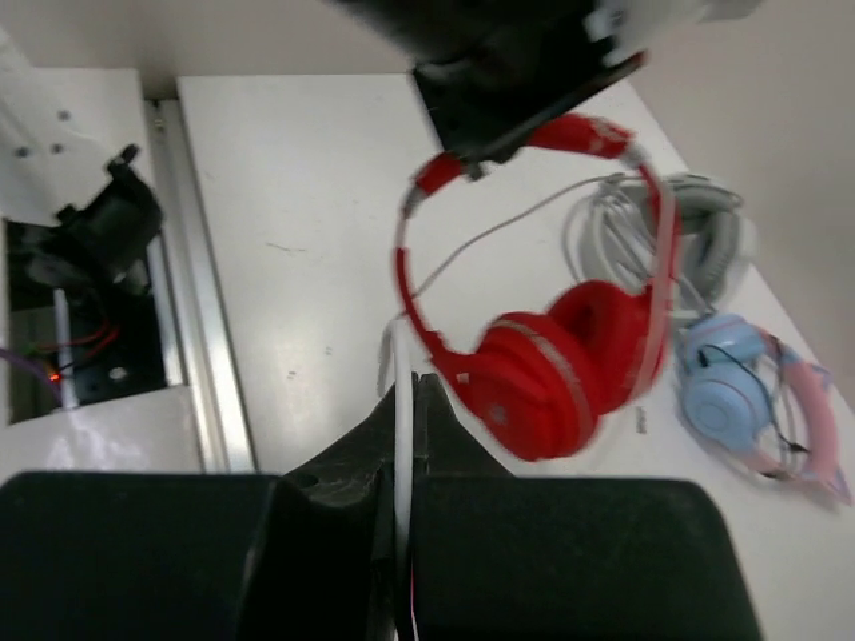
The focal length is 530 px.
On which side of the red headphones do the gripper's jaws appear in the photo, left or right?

left

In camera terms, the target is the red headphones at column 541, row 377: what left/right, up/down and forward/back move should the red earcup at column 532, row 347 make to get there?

4 mm to the right, 15 mm down, 7 mm back

